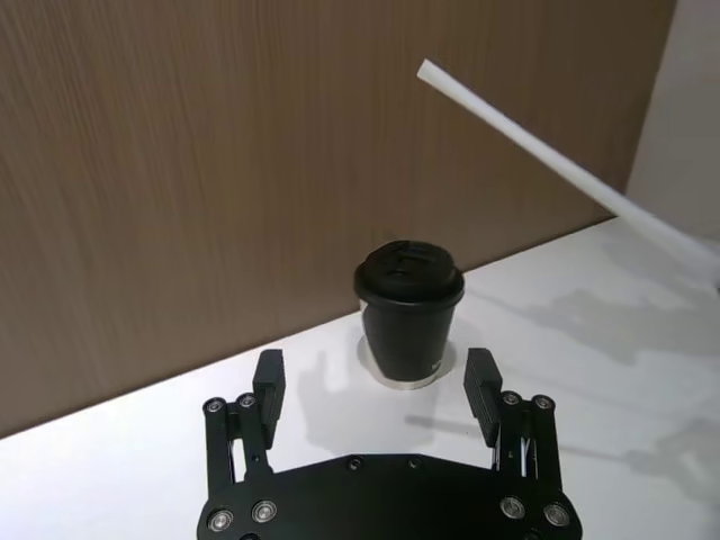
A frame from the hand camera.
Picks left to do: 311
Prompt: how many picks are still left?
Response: There are 311 picks left.

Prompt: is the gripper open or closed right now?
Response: The gripper is open, with a wide gap between its fingers.

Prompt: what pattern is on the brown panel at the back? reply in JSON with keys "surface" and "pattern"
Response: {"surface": "brown back panel", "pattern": "wood grain"}

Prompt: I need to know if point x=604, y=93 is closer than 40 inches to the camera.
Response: Yep

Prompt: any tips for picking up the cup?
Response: Grip it gently around the body below the lid and keep it upright, in case it has liquid in it.

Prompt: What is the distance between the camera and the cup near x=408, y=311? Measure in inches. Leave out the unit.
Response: 13.0

